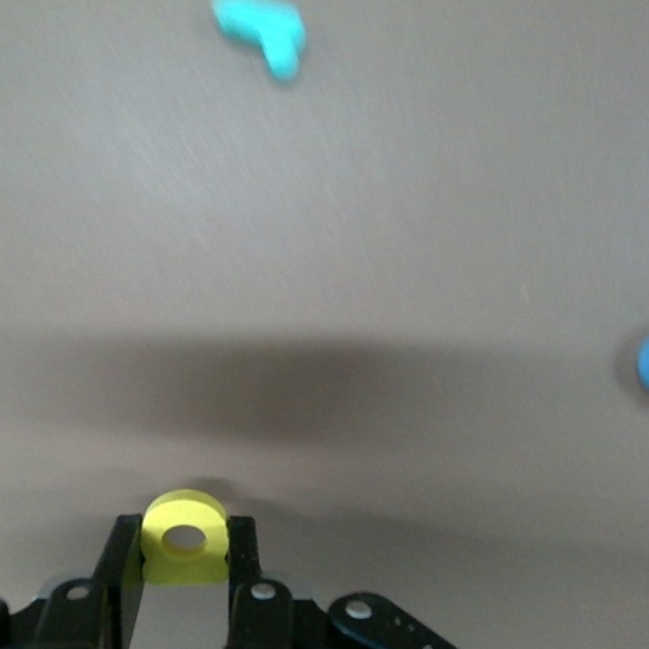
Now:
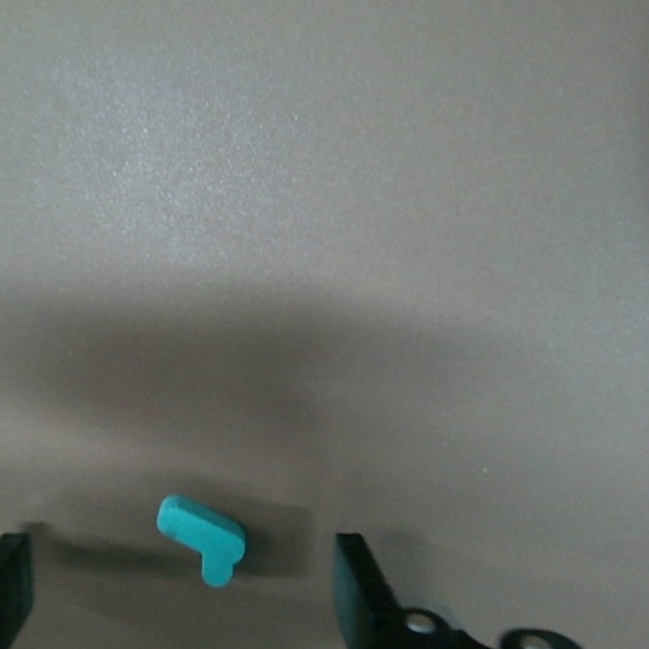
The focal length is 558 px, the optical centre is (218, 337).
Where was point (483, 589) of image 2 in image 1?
[555, 42]
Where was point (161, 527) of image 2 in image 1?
[216, 14]
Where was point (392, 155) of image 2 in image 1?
out of view
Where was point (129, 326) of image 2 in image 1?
out of view
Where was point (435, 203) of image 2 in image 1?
out of view
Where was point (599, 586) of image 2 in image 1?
out of view
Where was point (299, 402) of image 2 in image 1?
out of view
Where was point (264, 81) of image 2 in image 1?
out of view
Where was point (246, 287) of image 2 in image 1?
out of view
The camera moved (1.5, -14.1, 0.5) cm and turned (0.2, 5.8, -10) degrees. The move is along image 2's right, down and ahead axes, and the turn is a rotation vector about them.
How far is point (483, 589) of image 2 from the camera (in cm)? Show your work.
Same point in image 1: (555, 42)
Lens distortion: small
Without the rotation = (555, 42) rotated by (-0.2, -5.8, 10) degrees = (524, 116)
Disparity in y = 116 − 589 = -473 px
Pixels from centre = 116 − 337 = -221 px
Depth = (focal length × move down − pixels from centre × move ahead) ÷ disparity = (558 × (-14.1) − (-221) × 0.5) ÷ (-473) = (-7867.8 − (-110.5)) ÷ (-473) = -7757.3 ÷ (-473) = 16.4 cm
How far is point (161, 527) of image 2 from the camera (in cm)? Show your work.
Same point in image 1: (216, 14)
Lens distortion: small
Without the rotation = (216, 14) rotated by (-0.2, -5.8, 10) degrees = (216, 16)
Disparity in y = 16 − 527 = -511 px
Pixels from centre = 16 − 337 = -321 px
Depth = (focal length × move down − pixels from centre × move ahead) ÷ disparity = (558 × (-14.1) − (-321) × 0.5) ÷ (-511) = (-7867.8 − (-160.5)) ÷ (-511) = -7707.3 ÷ (-511) = 15.1 cm
